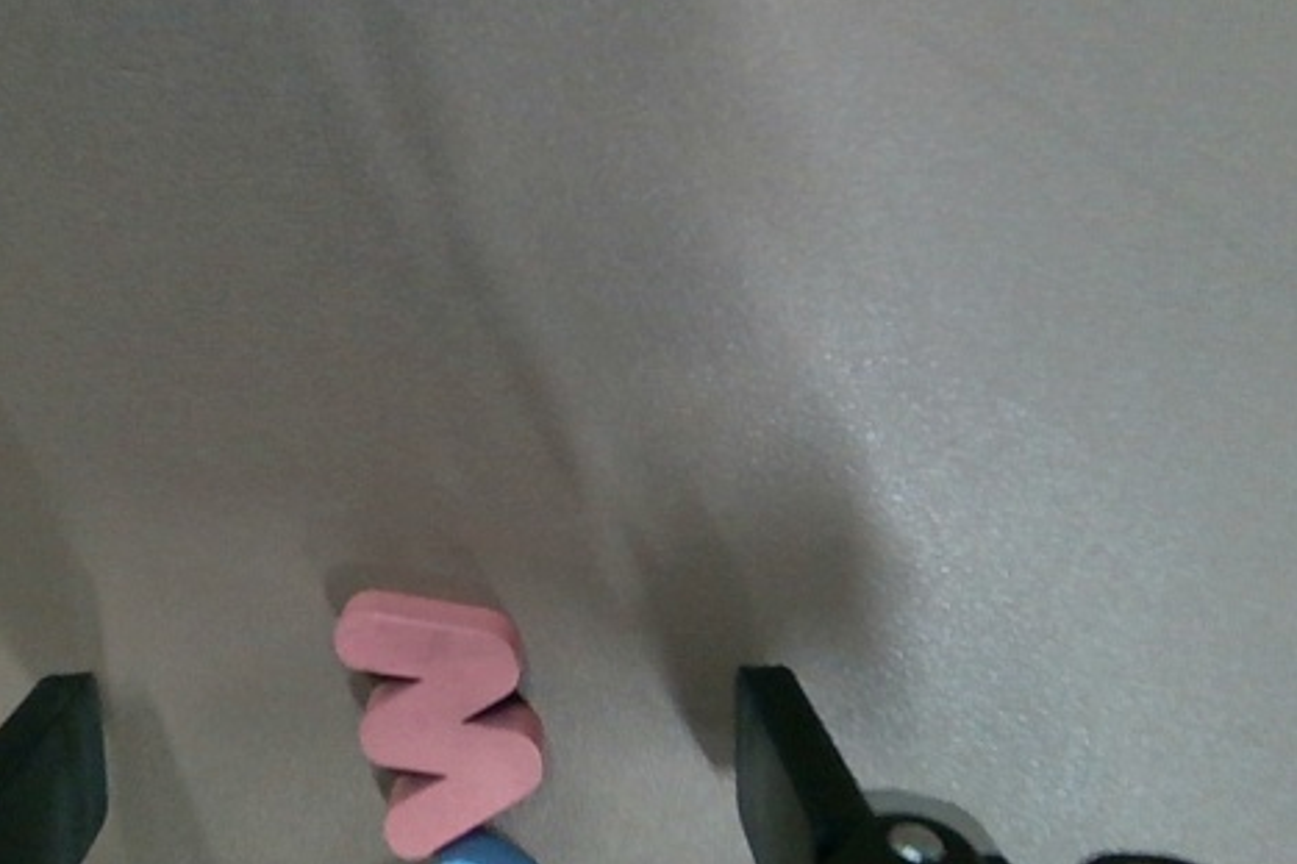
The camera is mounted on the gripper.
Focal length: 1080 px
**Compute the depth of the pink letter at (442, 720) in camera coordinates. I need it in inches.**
~5.6 in.

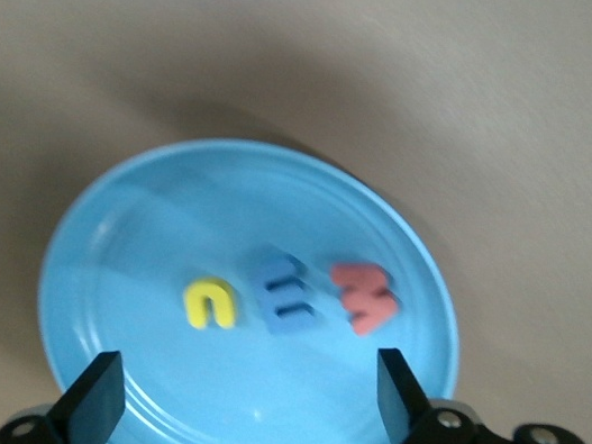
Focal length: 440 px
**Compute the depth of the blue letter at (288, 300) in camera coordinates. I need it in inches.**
~8.0 in.

